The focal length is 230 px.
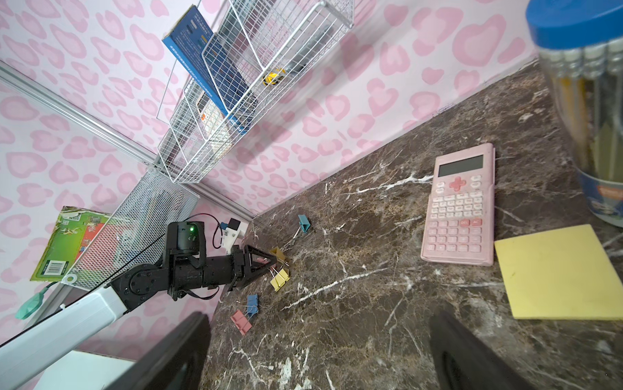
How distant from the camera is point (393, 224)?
0.395 metres

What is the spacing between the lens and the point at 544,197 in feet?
0.827

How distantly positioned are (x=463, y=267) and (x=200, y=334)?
0.988 feet

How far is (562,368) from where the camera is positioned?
0.618 feet

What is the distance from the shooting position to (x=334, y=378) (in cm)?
33.9

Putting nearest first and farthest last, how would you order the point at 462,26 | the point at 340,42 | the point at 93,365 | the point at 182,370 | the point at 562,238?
1. the point at 182,370
2. the point at 562,238
3. the point at 462,26
4. the point at 340,42
5. the point at 93,365

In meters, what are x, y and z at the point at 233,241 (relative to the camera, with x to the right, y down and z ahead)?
(-0.186, 0.104, 0.555)

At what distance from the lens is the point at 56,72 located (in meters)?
0.641

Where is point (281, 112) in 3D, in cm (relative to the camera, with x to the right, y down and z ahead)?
(-7.5, -19.3, 58.0)

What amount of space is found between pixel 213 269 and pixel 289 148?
14.00 inches

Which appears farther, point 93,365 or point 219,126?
point 93,365

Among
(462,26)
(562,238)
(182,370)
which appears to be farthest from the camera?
(462,26)

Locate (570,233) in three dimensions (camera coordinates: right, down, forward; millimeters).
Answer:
(249, 35, 217)

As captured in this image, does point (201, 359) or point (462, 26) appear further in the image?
point (462, 26)

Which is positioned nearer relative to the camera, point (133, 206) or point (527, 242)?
point (527, 242)

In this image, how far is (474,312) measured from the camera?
0.824ft

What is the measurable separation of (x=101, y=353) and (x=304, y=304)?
0.618 meters

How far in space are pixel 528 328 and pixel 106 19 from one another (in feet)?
2.794

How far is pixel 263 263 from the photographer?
566 millimetres

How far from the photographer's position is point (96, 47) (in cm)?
55.8

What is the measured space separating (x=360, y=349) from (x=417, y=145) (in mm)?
346

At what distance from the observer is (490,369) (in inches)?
2.51

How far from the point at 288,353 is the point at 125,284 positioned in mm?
301
